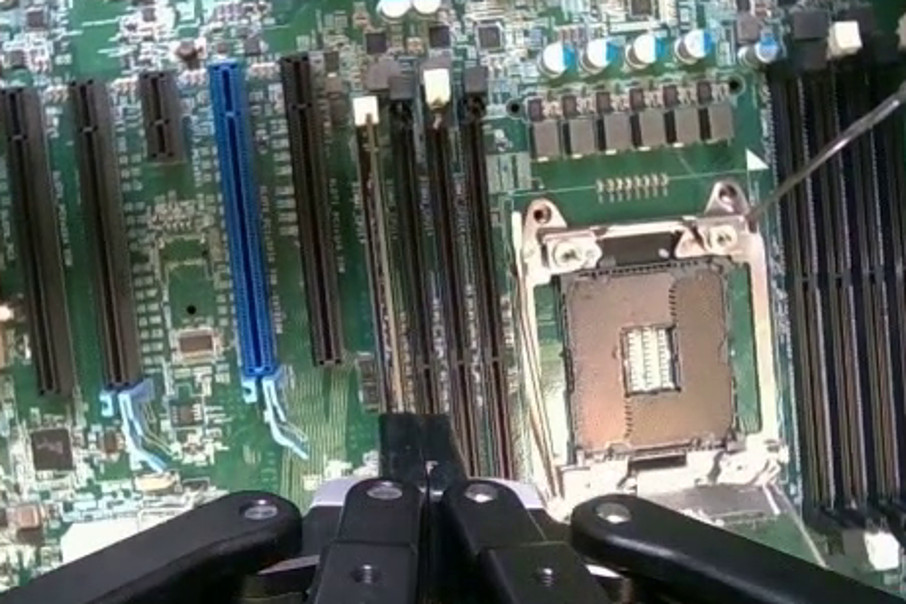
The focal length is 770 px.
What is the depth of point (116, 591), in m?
0.09
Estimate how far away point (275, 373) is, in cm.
22.3
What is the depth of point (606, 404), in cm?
23.2
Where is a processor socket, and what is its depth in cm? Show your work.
Position in the image: (644, 359)
Endpoints: (518, 357), (774, 333)
Apparent size = √((774 - 518)² + (357 - 333)²) = 257 px
Physical size ≈ 7.9 cm
Depth = focal length × physical size / apparent size = 770 × 7.9 / 257 = 23.7 cm
